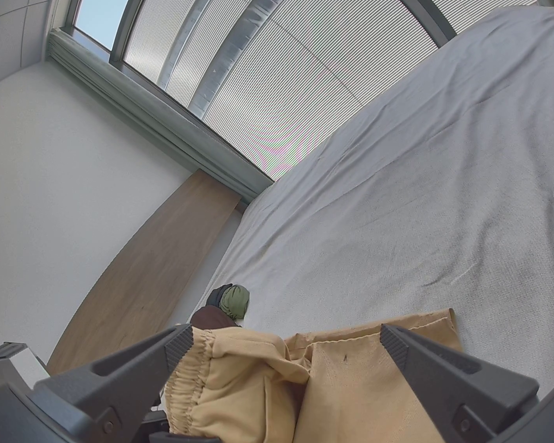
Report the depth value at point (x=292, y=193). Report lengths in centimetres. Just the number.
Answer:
86.8
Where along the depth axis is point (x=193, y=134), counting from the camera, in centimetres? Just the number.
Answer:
122.7
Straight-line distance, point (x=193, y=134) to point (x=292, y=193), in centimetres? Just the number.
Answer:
84.4
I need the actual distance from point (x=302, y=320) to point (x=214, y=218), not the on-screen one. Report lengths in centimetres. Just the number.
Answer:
107.8
